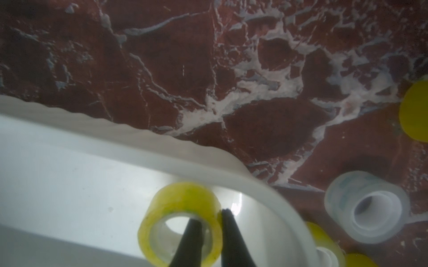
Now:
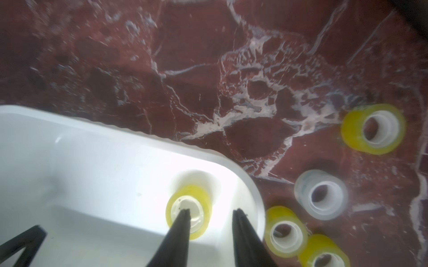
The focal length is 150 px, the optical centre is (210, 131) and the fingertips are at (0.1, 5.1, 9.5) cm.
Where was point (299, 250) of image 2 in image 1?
out of view
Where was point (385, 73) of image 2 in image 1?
out of view
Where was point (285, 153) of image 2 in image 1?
[314, 150]
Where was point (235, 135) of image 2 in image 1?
[240, 127]
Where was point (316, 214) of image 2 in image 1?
[360, 235]
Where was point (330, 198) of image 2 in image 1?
[380, 212]
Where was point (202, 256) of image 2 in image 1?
out of view
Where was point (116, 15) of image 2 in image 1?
out of view
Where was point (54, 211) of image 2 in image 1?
out of view
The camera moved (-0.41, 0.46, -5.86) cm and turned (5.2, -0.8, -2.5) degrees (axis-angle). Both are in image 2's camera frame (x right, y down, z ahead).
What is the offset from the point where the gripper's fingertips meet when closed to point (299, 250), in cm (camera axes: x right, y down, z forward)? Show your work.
In image 1: out of view, so can't triangulate
Depth by eye ≈ 16.6 cm
Right of the camera ≈ 9.9 cm
Down from the camera ≈ 12.3 cm
Offset = (right, down, depth) - fingertips = (9.9, 12.3, 16.6) - (0.1, 5.1, 9.5) = (9.8, 7.2, 7.1) cm
Would closing now pinch that exact spot? no
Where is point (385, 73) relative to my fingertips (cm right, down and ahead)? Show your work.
In image 1: out of view, so can't triangulate
Depth by eye ≈ 16.2 cm
Right of the camera ≈ 18.9 cm
Down from the camera ≈ -5.9 cm
Offset = (right, down, depth) - fingertips = (18.9, -5.9, 16.2) - (0.1, 5.1, 9.5) = (18.8, -11.0, 6.7) cm
Would closing now pinch that exact spot? no
